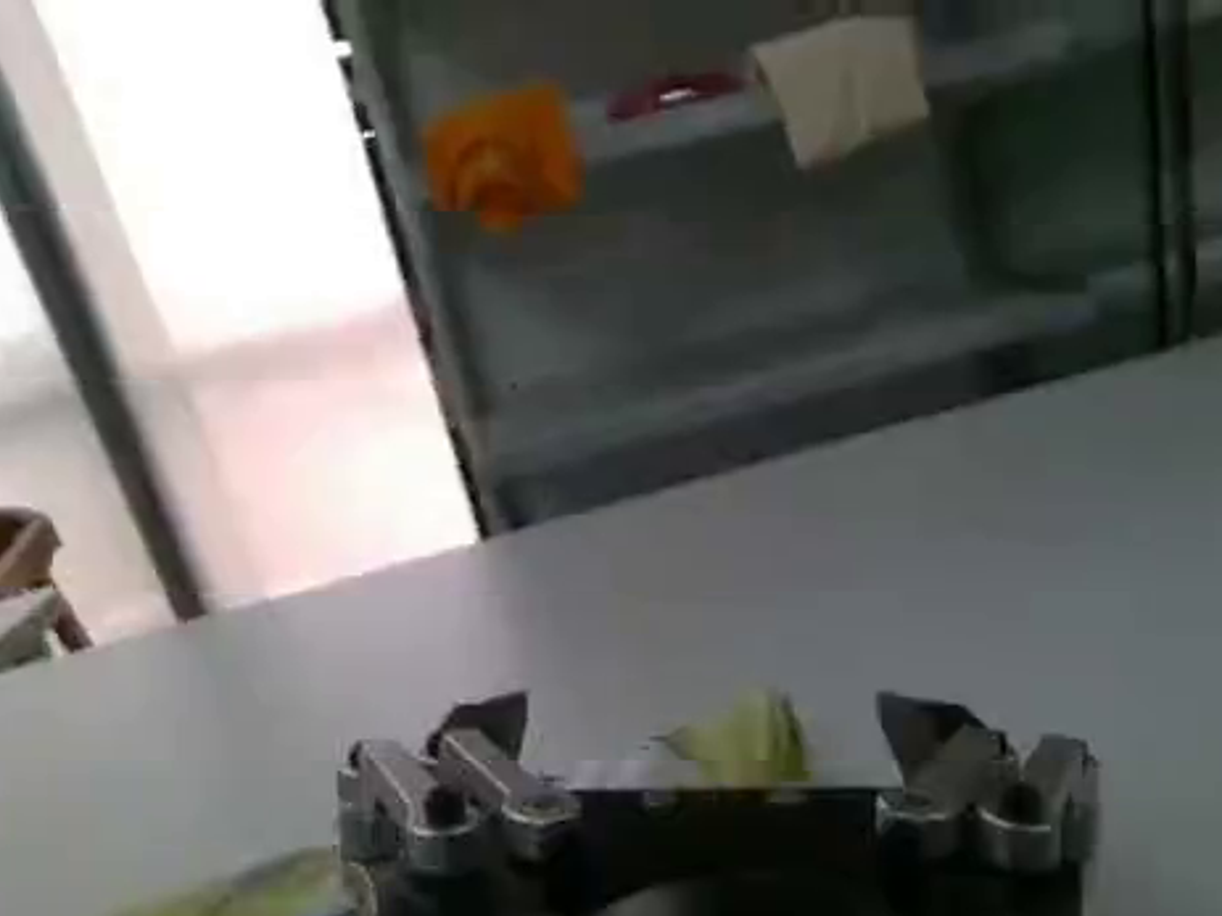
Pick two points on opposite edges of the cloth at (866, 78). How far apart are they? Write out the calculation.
Actual size: about 19.5 cm
Endpoints: (780, 107), (921, 61)
Size in pixels = sqrt((921 - 780)^2 + (107 - 61)^2) = 148 px
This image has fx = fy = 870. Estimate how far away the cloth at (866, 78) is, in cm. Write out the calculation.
Depth = focal length * actual size / size in pixels = 870 * 19.5 / 148 = 114.6 cm
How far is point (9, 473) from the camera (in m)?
1.649
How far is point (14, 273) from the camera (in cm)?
155.4
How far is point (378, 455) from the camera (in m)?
1.689
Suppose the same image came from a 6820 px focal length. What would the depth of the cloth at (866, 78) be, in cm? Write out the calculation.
Depth = focal length * actual size / size in pixels = 6820 * 19.5 / 148 = 898.6 cm
